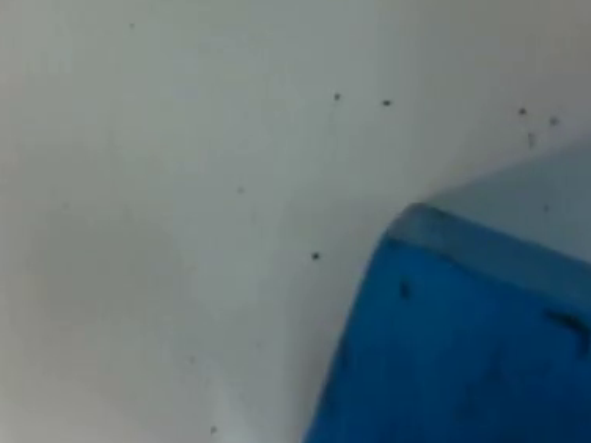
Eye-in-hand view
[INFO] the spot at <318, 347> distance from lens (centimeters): 14
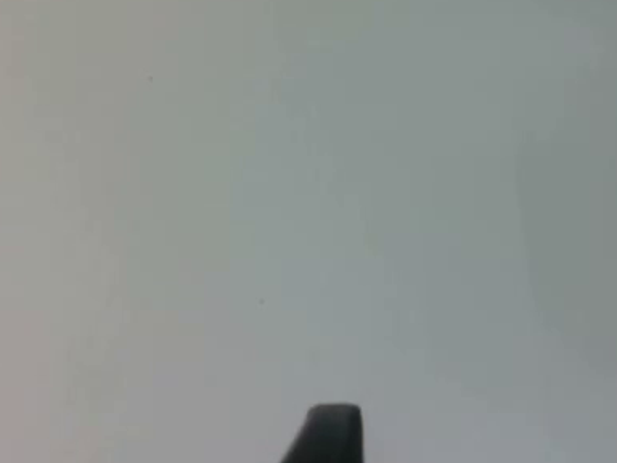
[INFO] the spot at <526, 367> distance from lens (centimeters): 44
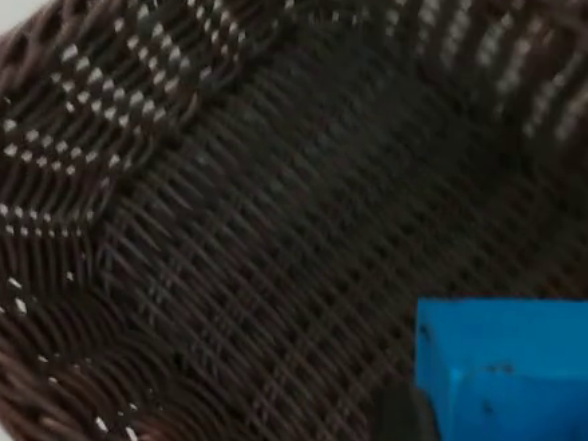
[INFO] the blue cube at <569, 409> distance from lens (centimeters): 9
